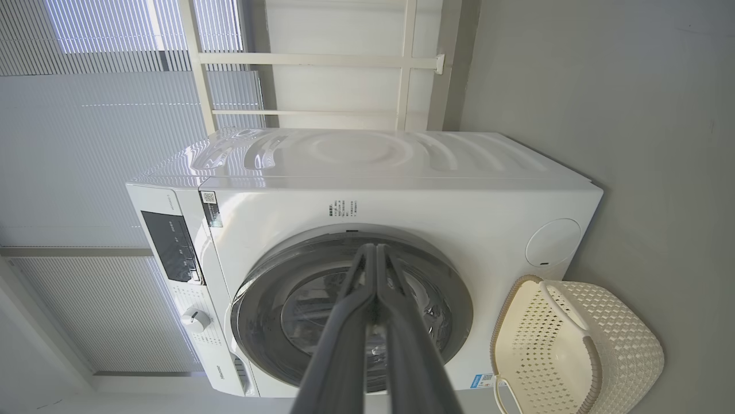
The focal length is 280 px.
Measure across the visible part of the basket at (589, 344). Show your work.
Physical size: about 29.6 cm
Edges: (491, 344), (659, 344)
Apparent size = 659 - 491 = 168 px
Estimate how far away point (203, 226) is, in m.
0.436
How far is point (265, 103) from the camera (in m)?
1.169
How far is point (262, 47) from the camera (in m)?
1.075
